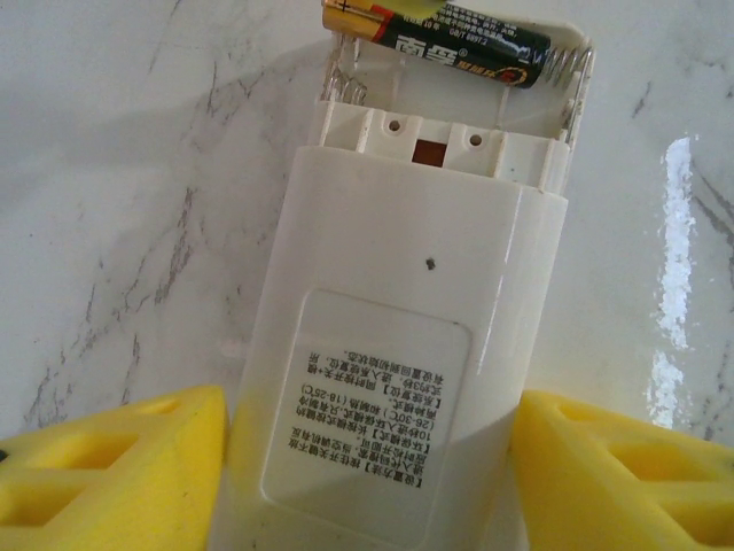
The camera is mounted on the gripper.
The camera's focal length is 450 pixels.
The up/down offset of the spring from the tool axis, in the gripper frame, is 2.5 inches up.
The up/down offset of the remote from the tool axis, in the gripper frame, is 1.2 inches up.
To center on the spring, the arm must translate right.
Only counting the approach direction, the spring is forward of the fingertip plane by 1.1 inches.
